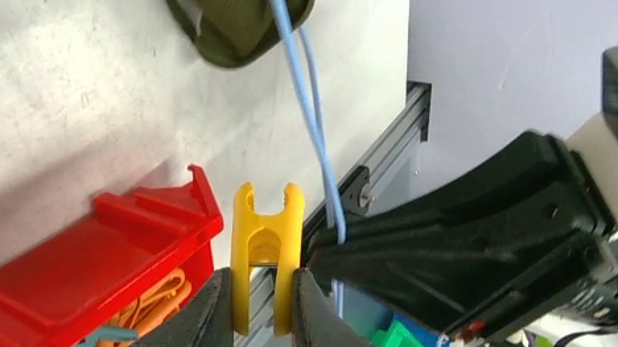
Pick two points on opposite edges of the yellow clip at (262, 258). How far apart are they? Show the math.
True size ≈ 2.0 cm
Edges: (232, 257), (299, 261)
Size in the image = √((299 − 232)² + (261 − 257)²) = 67 px
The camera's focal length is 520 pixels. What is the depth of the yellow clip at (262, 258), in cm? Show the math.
Depth = focal length × true size ÷ size in the image = 520 × 2.0 ÷ 67 = 15.5 cm
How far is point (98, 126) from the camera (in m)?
0.277
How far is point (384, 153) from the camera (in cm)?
66.2
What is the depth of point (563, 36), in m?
0.607
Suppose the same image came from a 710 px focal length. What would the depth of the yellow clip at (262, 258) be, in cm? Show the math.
Depth = focal length × true size ÷ size in the image = 710 × 2.0 ÷ 67 = 21.2 cm
